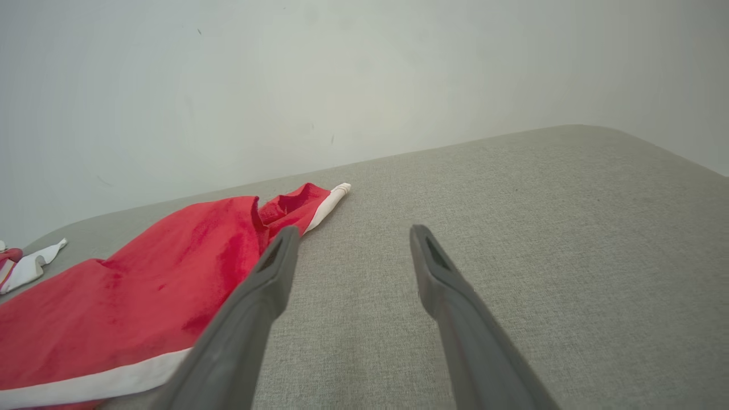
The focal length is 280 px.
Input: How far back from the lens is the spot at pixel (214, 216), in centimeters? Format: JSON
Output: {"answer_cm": 23.8}
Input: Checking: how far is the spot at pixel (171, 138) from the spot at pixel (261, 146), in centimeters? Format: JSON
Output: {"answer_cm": 18.8}
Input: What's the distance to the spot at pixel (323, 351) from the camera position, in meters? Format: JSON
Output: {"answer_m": 0.178}
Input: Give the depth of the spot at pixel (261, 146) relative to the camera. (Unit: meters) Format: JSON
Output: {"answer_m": 0.583}
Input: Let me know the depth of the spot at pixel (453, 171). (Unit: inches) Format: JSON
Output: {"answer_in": 13.2}
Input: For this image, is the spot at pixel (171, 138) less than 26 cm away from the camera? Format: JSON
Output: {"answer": false}
